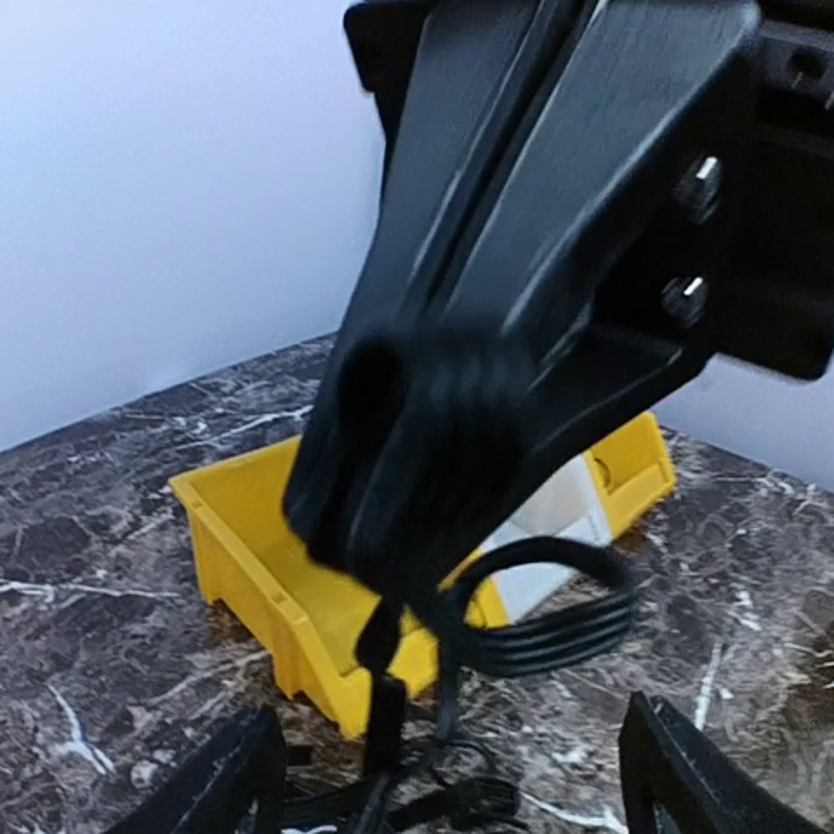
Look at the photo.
the yellow bin located at column 233, row 503 horizontal side vs hand = left
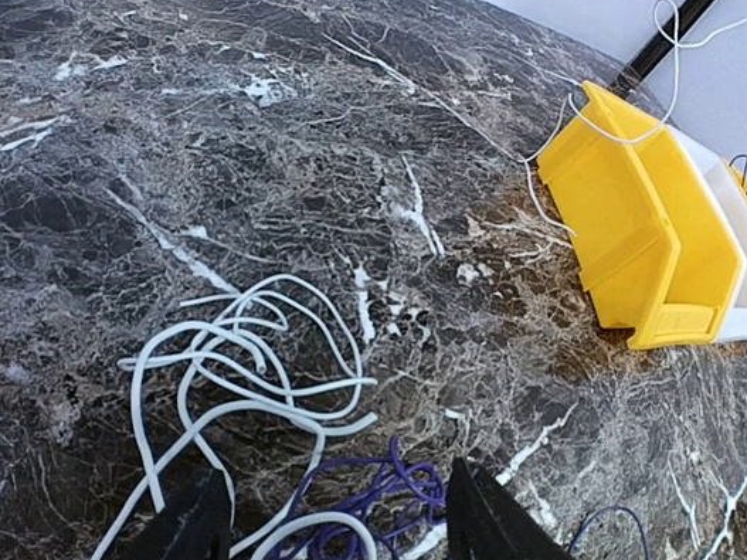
the yellow bin located at column 656, row 251 horizontal side vs hand = right
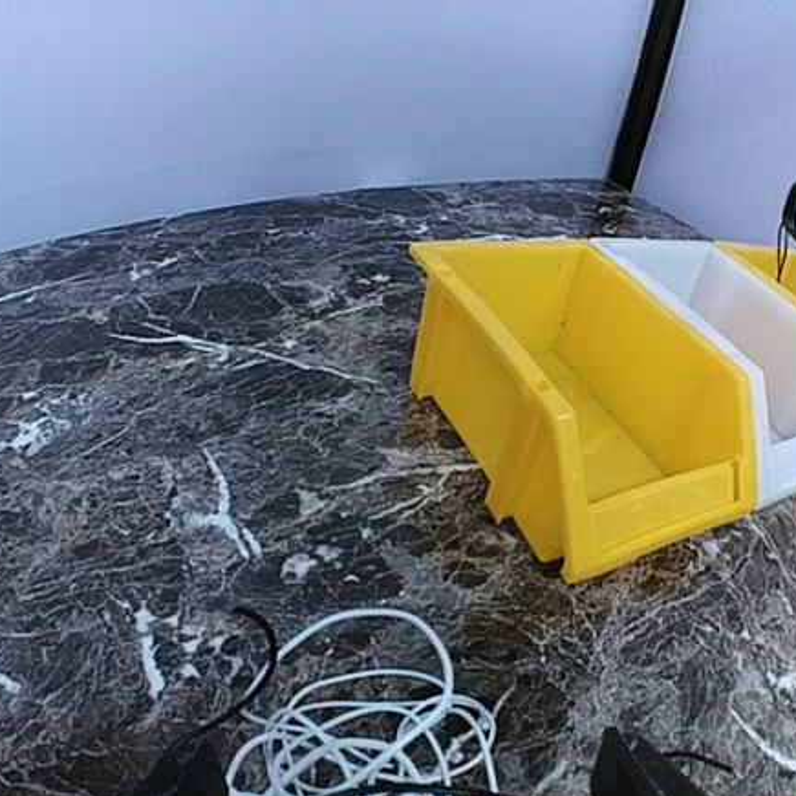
the yellow bin located at column 604, row 419 horizontal side vs hand = right
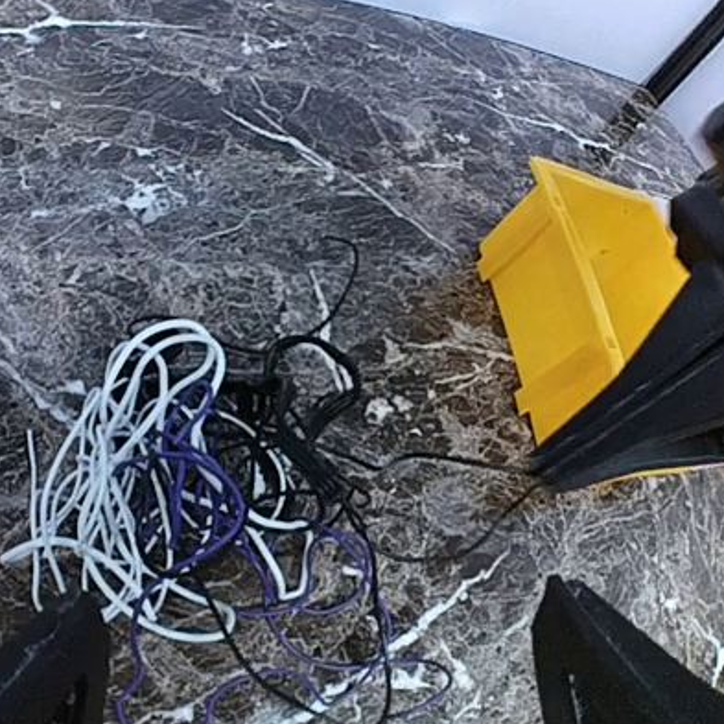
the yellow bin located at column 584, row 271 horizontal side vs hand = right
